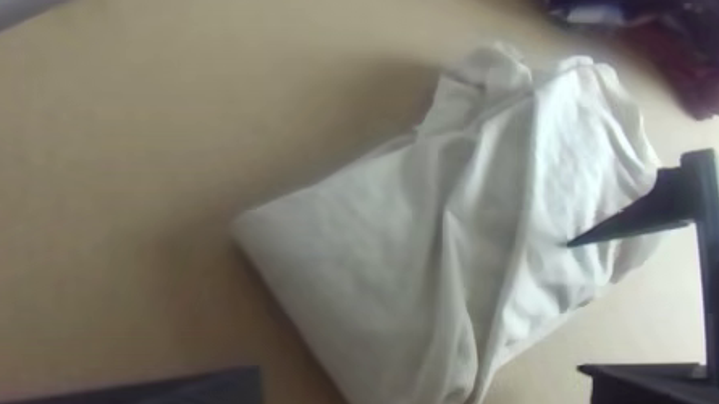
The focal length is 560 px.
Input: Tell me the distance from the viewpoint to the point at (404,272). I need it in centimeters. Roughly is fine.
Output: 28
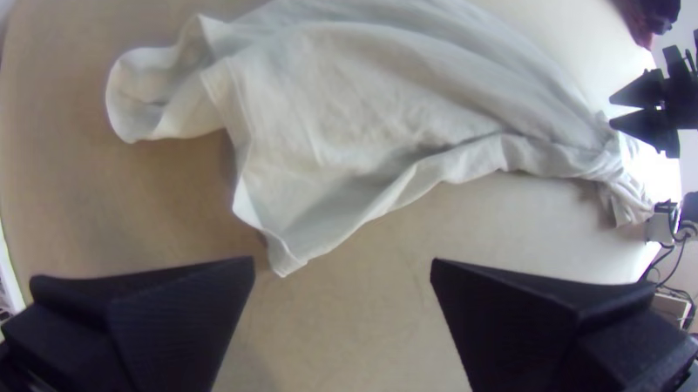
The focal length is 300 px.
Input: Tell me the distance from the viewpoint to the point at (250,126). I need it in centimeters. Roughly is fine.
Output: 19
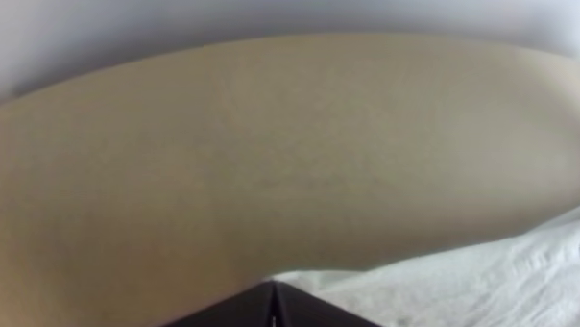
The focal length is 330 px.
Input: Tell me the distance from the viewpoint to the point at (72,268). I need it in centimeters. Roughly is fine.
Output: 17
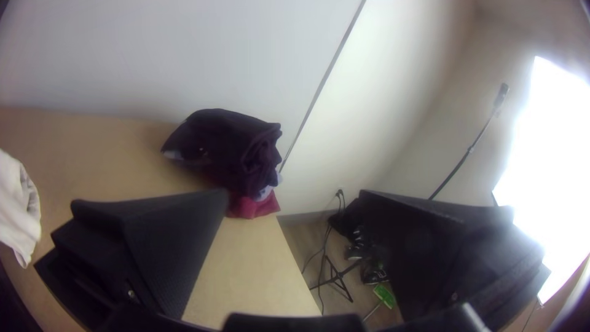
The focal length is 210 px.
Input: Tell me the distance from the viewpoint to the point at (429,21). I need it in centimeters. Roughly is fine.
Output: 83
